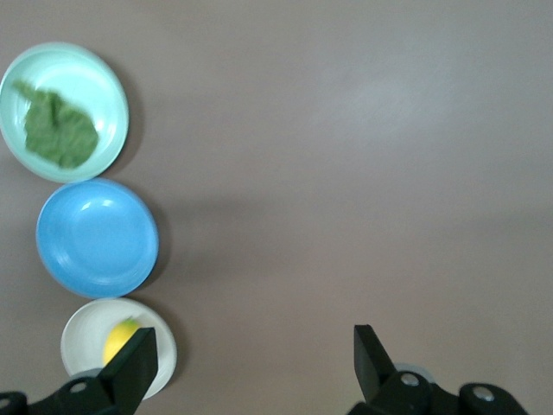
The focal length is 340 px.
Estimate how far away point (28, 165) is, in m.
0.514
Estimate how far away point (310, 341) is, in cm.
58.2
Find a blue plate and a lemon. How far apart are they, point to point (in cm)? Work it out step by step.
Blue plate: pixel (97, 231), depth ≈ 54.4 cm
Lemon: pixel (122, 333), depth ≈ 52.8 cm
Difference in the image plane ≈ 16.8 cm
Depth difference = 54.4 − 52.8 = 1.6 cm
Straight-line distance = √(difference in the image plane² + depth difference²) = √(16.8² + 1.6²) = 16.9 cm
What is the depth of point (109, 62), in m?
0.506
